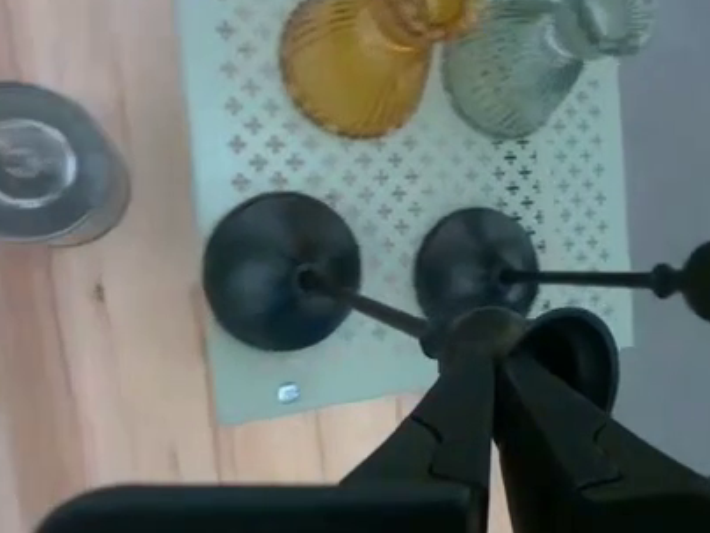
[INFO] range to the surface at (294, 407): 26.2 centimeters.
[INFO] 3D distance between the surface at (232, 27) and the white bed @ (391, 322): Can't see any white bed.
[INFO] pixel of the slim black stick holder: (477, 266)
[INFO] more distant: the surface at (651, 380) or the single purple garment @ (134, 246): Not found.
